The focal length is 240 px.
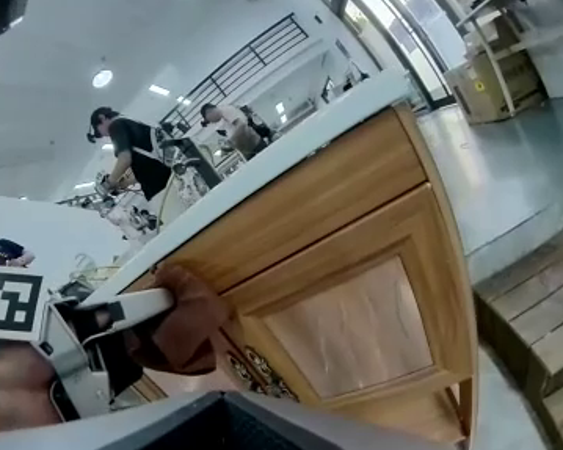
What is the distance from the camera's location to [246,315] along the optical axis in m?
0.27

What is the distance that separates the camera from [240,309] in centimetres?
26.3

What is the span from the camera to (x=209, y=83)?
18.499 ft

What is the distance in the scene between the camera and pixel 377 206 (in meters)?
0.23

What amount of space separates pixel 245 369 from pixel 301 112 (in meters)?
6.09

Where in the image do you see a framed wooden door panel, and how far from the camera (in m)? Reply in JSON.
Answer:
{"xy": [356, 330], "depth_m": 0.266}

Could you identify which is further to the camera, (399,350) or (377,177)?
(399,350)

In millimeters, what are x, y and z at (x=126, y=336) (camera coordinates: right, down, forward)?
(-152, 106, 183)

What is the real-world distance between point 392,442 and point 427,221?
210 mm

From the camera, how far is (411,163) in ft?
0.70

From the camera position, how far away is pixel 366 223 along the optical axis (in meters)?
0.23

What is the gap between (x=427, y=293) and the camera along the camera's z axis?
0.24 metres

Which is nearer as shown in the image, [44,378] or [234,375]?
[44,378]

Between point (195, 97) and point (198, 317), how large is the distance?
268.74 inches

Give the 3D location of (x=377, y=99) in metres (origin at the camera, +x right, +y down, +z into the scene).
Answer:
(0.082, -0.106, 0.197)

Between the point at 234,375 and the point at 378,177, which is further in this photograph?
the point at 234,375

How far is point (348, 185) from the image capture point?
0.733ft

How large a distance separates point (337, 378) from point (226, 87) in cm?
664.1
